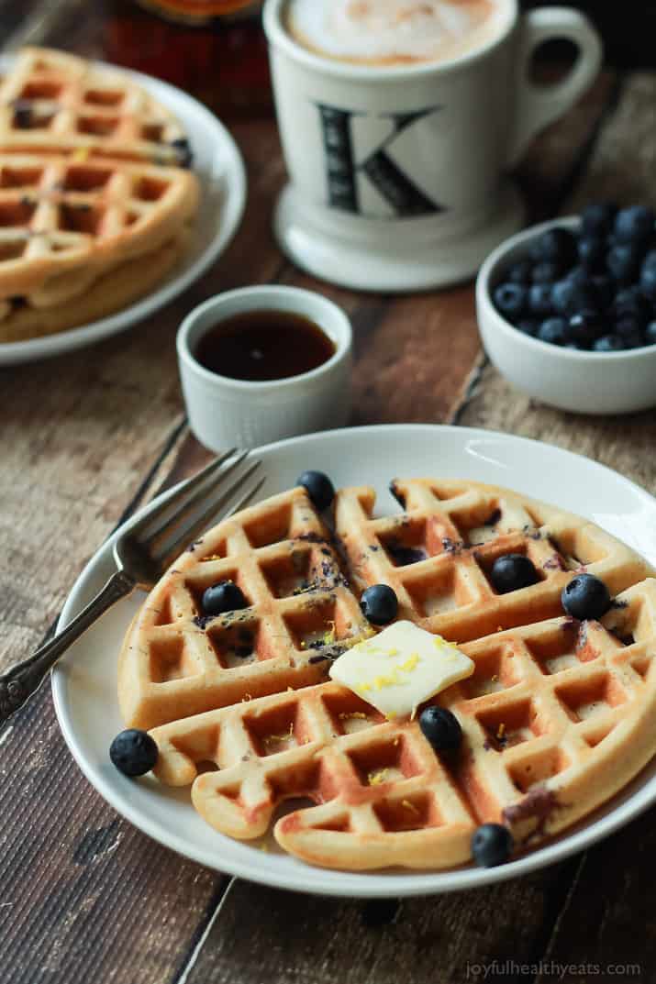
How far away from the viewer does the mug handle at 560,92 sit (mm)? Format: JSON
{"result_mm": 752}
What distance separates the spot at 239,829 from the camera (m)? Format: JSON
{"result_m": 0.527}
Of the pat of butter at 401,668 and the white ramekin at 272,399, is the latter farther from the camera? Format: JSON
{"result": true}
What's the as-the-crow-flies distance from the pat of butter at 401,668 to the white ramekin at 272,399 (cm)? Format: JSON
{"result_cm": 14.3}
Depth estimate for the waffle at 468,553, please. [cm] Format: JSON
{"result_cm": 59.6}
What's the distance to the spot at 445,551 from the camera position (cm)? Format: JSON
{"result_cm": 59.7}
